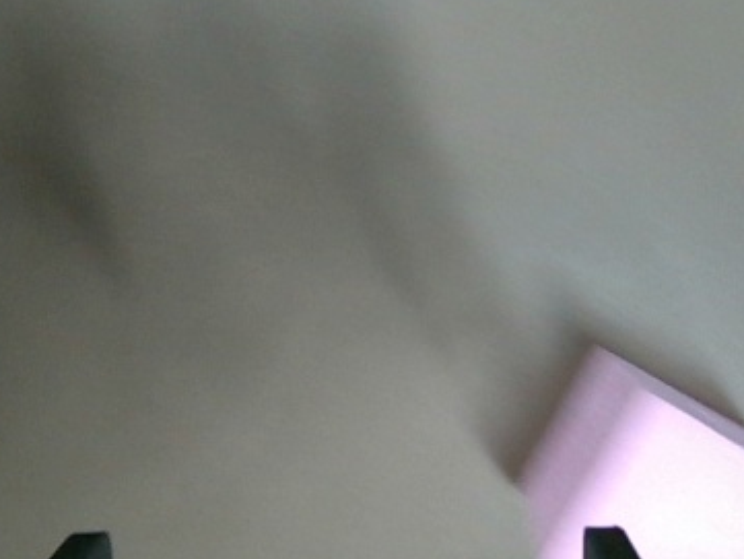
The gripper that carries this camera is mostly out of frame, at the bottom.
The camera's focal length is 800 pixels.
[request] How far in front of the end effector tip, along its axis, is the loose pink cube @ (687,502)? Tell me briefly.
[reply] I'd say 4.8 cm.
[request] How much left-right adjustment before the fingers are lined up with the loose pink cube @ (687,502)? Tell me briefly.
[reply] For the loose pink cube @ (687,502): 8.8 cm right.
